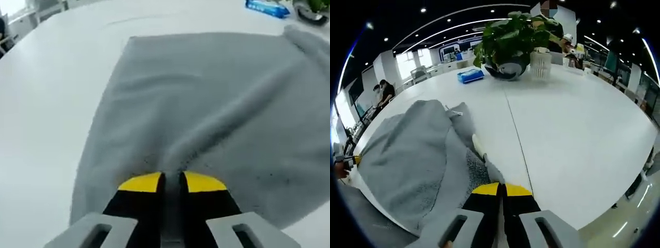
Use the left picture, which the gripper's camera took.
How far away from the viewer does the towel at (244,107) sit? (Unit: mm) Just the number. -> 156
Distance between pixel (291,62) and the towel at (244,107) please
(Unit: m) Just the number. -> 0.151
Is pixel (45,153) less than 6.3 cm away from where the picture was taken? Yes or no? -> no
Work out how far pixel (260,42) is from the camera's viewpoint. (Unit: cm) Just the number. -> 24.8
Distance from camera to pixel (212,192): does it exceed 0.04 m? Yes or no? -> yes
